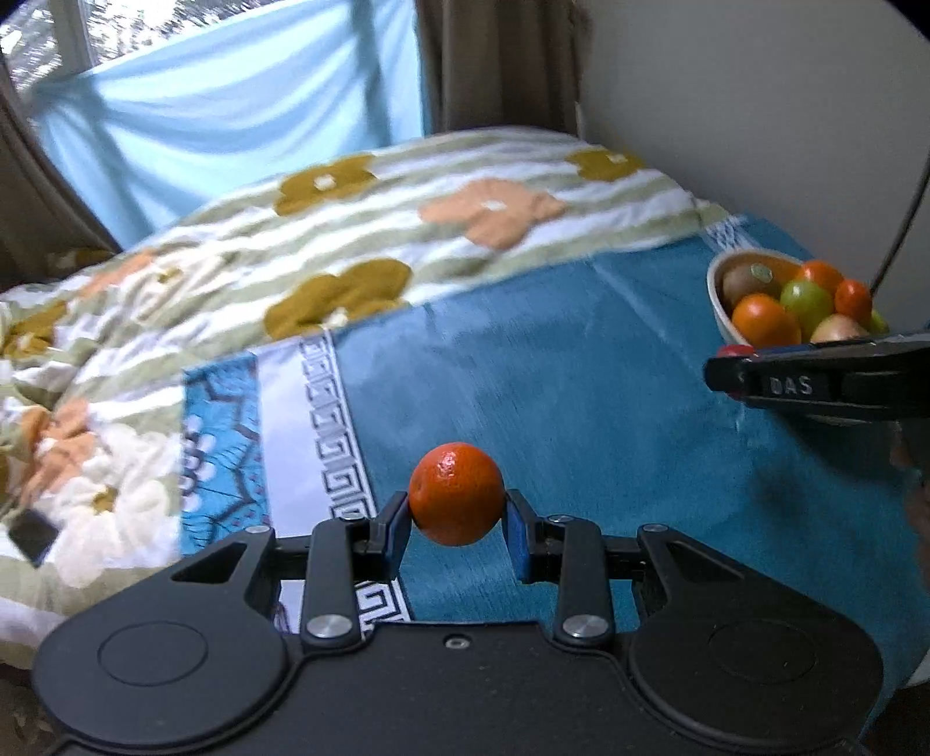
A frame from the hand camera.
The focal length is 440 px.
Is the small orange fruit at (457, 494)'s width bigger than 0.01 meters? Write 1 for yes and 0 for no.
1
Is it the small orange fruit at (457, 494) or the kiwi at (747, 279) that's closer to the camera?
small orange fruit
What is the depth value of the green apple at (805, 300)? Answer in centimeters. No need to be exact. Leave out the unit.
24
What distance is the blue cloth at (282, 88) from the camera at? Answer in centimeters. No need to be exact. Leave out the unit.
103
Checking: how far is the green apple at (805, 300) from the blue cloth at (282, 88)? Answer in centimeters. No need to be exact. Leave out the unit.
147
